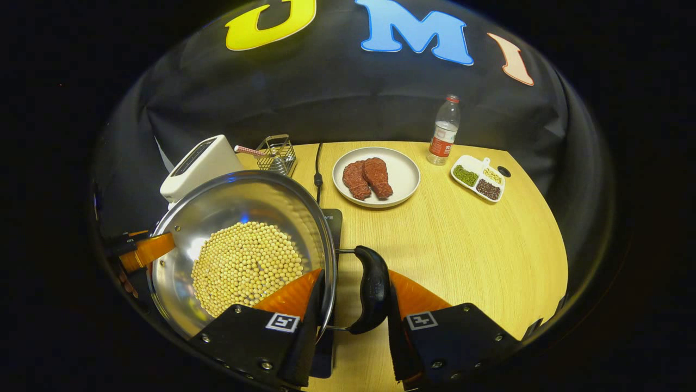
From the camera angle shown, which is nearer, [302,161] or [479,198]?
[479,198]

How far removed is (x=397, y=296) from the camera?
86mm

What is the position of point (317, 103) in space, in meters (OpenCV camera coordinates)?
(-0.093, -0.327, 0.438)

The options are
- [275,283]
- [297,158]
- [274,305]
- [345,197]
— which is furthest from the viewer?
[297,158]

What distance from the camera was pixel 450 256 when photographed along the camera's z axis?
27.3 cm

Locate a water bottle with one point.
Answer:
(442,130)

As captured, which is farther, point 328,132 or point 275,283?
point 328,132

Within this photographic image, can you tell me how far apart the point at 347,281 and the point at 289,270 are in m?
0.13

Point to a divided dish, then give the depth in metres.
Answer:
(478, 178), 0.368 metres

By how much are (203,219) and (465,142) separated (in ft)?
2.49

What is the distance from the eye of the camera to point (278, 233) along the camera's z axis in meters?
0.20

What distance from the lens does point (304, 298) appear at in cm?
8.5

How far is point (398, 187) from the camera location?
0.39 metres

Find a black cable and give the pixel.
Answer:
(317, 163)

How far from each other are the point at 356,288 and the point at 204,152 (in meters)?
0.44

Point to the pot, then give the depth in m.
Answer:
[240, 218], 0.211 m

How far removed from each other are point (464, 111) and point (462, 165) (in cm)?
22.4

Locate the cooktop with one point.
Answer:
(332, 220)

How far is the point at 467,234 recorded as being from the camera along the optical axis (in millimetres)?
294

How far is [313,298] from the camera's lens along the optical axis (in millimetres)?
87

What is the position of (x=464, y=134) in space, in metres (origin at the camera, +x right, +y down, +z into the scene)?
(0.407, -0.262, 0.476)

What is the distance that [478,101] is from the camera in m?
0.36
